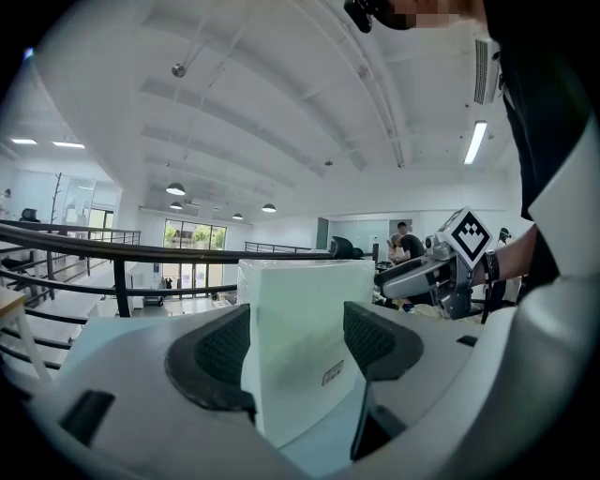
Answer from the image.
Distance from the spot at pixel x=289, y=188 to the spot at pixel x=178, y=202, in m?
=> 4.68 m
Which one is more in the foreground, the spot at pixel x=232, y=231 or the spot at pixel x=178, y=202?
=> The spot at pixel x=178, y=202
the spot at pixel x=345, y=181 further from lens than the spot at pixel x=312, y=243
True or false?
=> False
Could you estimate how far the spot at pixel x=241, y=191 is from the camera, in m?
=> 5.96 m
distance camera the spot at pixel x=289, y=188
In m, please.
=> 5.98 m
